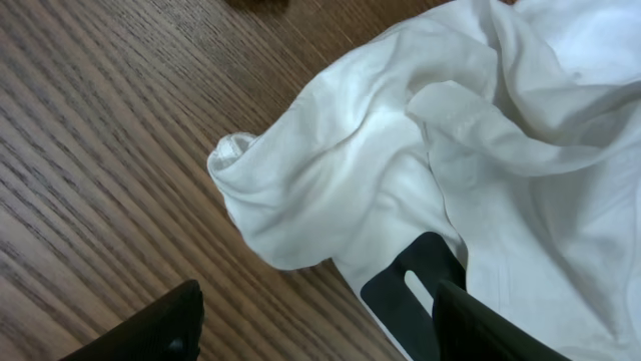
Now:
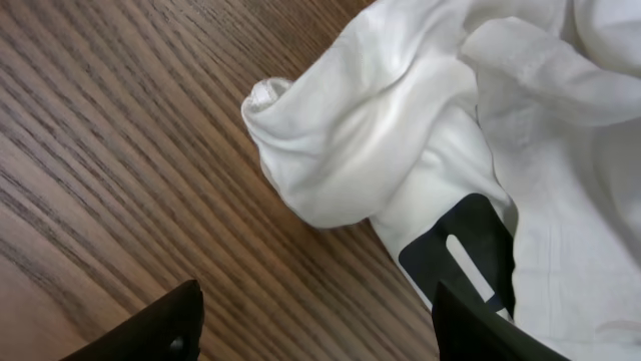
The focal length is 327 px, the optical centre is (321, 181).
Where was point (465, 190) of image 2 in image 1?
[420, 229]
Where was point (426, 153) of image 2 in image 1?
[382, 197]
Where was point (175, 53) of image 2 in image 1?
[148, 106]
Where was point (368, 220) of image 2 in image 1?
[330, 259]
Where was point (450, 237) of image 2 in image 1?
[408, 272]
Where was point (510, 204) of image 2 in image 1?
[460, 242]
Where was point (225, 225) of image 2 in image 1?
[194, 265]
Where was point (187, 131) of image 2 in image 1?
[158, 178]
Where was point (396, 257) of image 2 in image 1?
[358, 292]
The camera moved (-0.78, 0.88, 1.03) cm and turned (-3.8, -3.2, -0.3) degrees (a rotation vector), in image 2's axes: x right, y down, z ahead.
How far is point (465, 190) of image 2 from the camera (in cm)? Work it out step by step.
Match in image 1: (420, 229)
Lens distortion: small
With the camera's turn undone = (420, 229) rotated by (3.8, 3.2, 0.3) degrees = (439, 208)
Shift in x = 439 - 465 = -26 px
Pixels from centre = 439 - 321 = 118 px
Depth = (focal length · move right - pixels from centre · move ahead) / shift = (327 · (-0.78) - 118 · 1.03) / (-26) = (-255.06 - 121.54) / (-26) = -376.6 / (-26) = 14.5 cm
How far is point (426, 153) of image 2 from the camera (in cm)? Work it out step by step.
Match in image 1: (382, 197)
Lens distortion: small
With the camera's turn undone = (382, 197) rotated by (3.8, 3.2, 0.3) degrees = (401, 176)
Shift in x = 401 - 426 = -25 px
Pixels from centre = 401 - 321 = 80 px
Depth = (focal length · move right - pixels from centre · move ahead) / shift = (327 · (-0.78) - 80 · 1.03) / (-25) = (-255.06 - 82.4) / (-25) = -337.46 / (-25) = 13.5 cm
